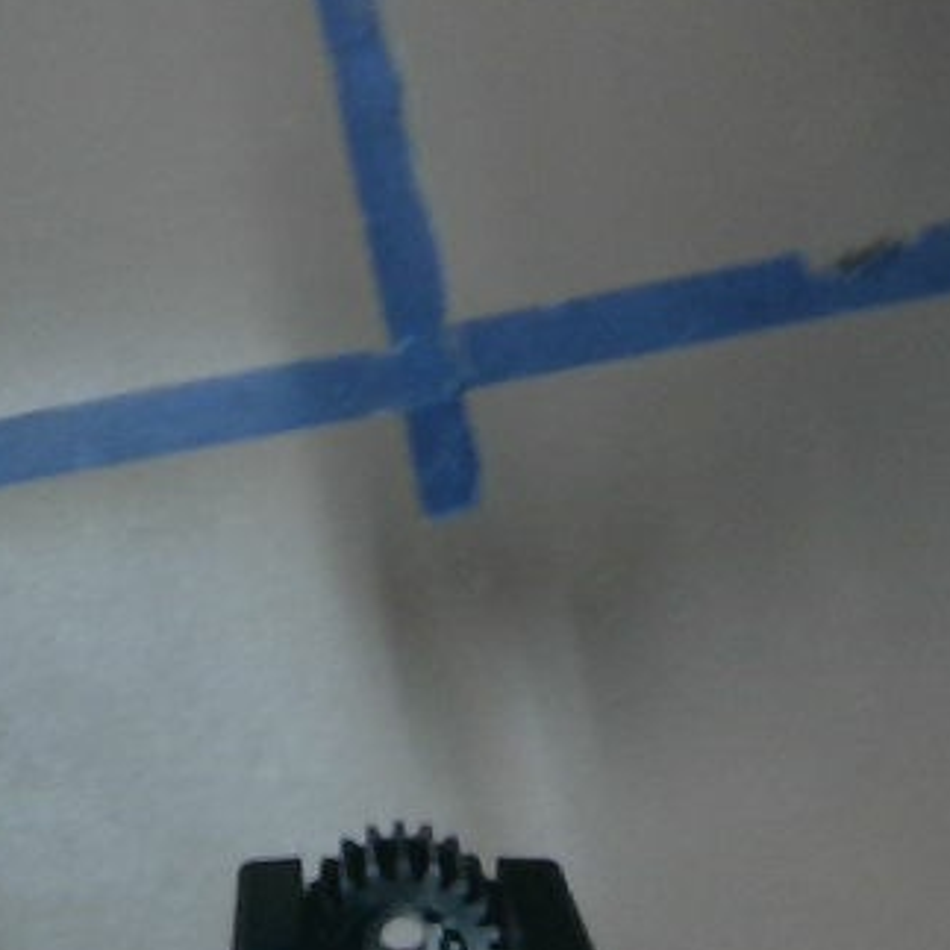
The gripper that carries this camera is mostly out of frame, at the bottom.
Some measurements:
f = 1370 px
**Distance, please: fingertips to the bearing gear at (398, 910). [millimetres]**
20

